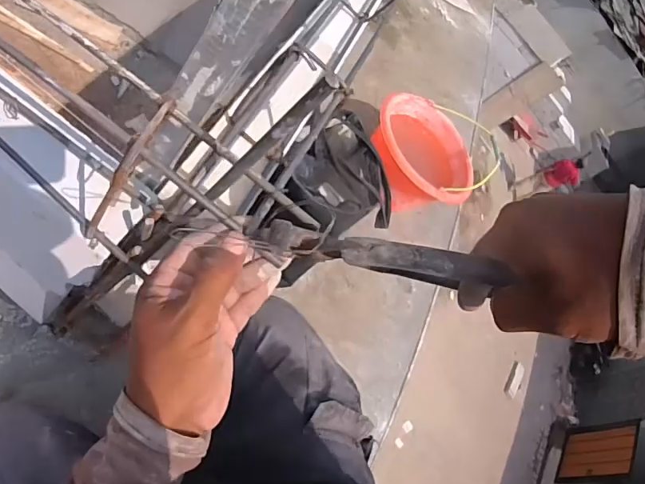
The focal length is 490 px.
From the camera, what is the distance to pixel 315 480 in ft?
1.751

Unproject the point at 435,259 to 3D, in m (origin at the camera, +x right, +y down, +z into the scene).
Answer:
(0.062, 0.009, 0.264)

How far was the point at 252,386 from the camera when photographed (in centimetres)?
61.1

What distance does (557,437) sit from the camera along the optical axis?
6363mm

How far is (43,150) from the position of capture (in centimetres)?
35.2

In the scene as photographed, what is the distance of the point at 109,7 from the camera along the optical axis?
400.9 cm

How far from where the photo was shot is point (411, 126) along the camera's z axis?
1.199 metres

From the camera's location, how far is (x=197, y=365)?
274 mm

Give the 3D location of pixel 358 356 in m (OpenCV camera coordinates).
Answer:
(0.081, 0.238, 1.019)

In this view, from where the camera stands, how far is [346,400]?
599mm

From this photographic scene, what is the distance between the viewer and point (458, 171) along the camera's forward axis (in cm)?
122.5
